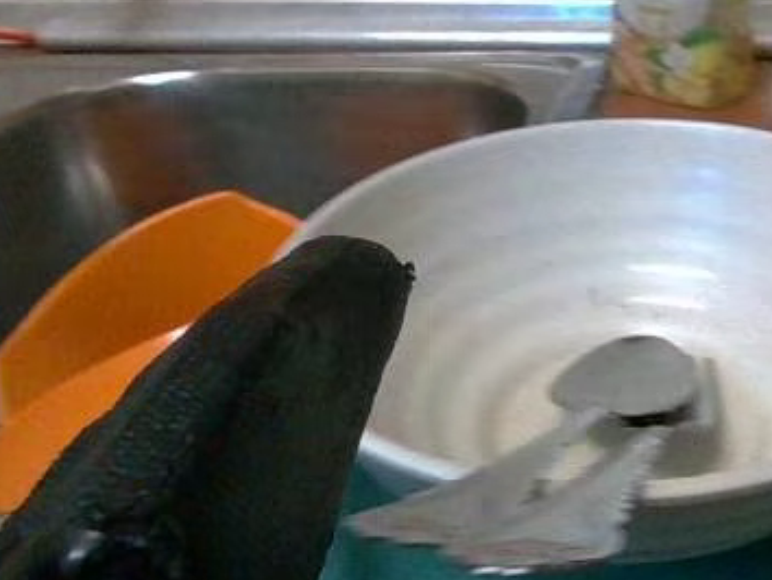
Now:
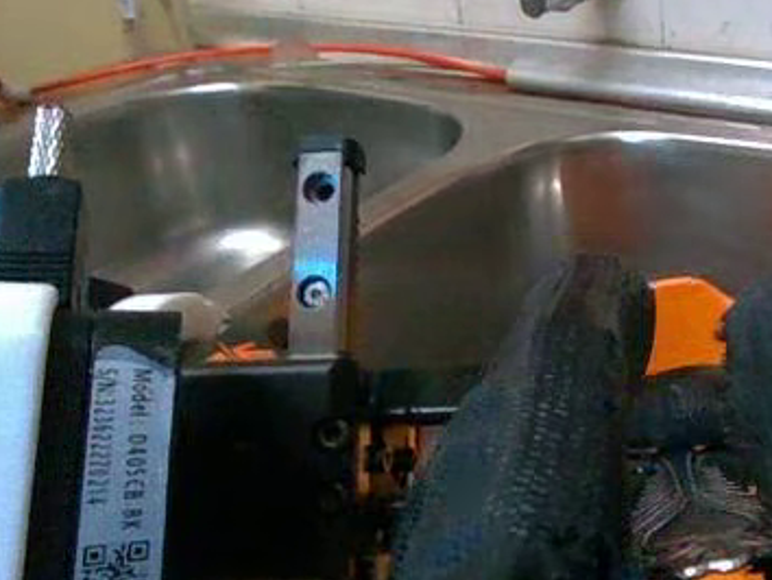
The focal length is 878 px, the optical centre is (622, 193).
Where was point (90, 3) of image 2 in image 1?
out of view
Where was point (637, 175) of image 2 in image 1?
[174, 116]
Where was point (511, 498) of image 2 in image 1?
on the gripper
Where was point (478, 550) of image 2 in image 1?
on the gripper
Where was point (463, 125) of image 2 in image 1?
out of view
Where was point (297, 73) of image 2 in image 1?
out of view
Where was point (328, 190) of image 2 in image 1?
out of view
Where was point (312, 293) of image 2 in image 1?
out of view
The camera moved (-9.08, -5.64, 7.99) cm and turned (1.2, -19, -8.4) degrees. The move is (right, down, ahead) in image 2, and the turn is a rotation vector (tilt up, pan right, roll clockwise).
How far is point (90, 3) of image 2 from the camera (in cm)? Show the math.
In image 1: out of view, so can't triangulate
Depth ≈ 76.8 cm
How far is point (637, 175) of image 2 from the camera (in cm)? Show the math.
In image 1: (174, 116)
Lens distortion: small
Corrected for the turn = (174, 116) rotated by (-1.2, 19, 8.4) degrees = (510, 103)
Disparity in x = 510 − 637 = -127 px
Pixels from centre = 510 − 622 = -112 px
Depth = (focal length × move right − pixels from centre × move ahead) / disparity = (878 × (-9.08) − (-112) × 7.99) / (-127) = (-7972.24 − (-894.88)) / (-127) = -7077.36 / (-127) = 55.7 cm
